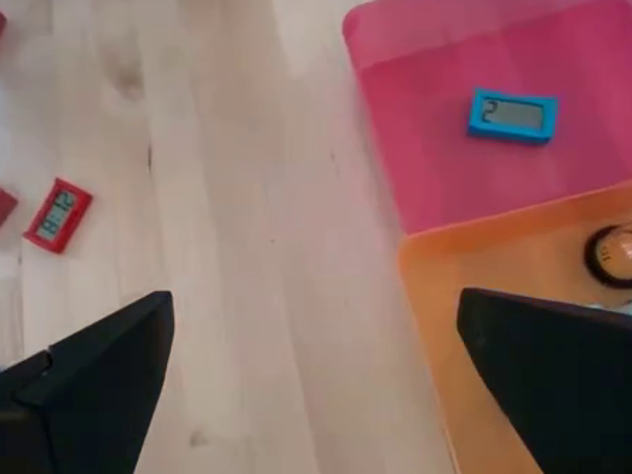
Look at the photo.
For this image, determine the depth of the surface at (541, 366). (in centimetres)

8.3

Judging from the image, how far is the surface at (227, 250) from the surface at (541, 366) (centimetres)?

32.9

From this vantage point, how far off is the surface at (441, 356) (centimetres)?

35.3

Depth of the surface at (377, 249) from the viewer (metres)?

0.379

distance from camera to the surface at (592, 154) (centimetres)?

37.9

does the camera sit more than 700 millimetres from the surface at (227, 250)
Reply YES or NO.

NO.

